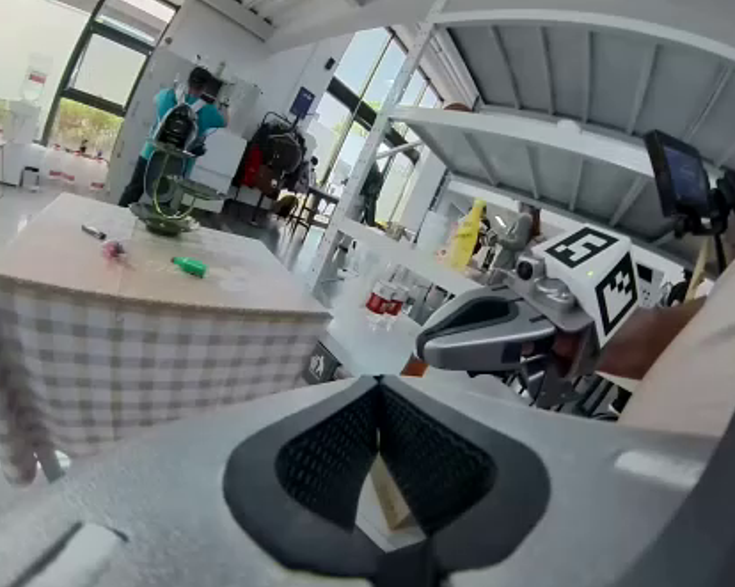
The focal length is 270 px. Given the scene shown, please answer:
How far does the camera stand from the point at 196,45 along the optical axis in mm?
2062

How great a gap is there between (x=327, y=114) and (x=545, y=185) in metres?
4.459

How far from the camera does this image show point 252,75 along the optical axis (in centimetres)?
273.0

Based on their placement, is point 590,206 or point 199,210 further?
point 199,210

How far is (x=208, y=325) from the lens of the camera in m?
0.580

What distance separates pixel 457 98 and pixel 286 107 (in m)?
4.690

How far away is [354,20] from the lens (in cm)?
164.2

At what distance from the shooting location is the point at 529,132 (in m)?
0.525

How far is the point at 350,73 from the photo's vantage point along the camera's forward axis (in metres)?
3.831

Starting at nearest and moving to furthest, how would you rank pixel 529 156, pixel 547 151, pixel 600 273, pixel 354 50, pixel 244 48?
pixel 600 273 < pixel 547 151 < pixel 529 156 < pixel 244 48 < pixel 354 50

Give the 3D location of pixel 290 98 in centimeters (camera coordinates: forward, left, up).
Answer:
(324.6, 118.8, 282.8)

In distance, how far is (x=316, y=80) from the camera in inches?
131.42

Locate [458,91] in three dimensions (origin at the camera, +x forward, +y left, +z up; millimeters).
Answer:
(5233, -2254, 4936)

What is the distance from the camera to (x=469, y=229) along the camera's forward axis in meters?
0.697

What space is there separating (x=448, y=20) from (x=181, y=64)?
9.760ft

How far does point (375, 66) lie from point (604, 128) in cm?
500.2

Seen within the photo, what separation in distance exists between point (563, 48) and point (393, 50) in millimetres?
5397

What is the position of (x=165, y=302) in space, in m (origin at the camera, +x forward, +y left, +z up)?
(0.493, 0.415, -0.032)

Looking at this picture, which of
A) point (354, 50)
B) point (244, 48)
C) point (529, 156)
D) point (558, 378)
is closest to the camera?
point (558, 378)

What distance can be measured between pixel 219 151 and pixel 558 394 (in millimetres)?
3617

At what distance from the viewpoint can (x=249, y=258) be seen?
3.067 ft

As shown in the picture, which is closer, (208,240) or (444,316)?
(444,316)
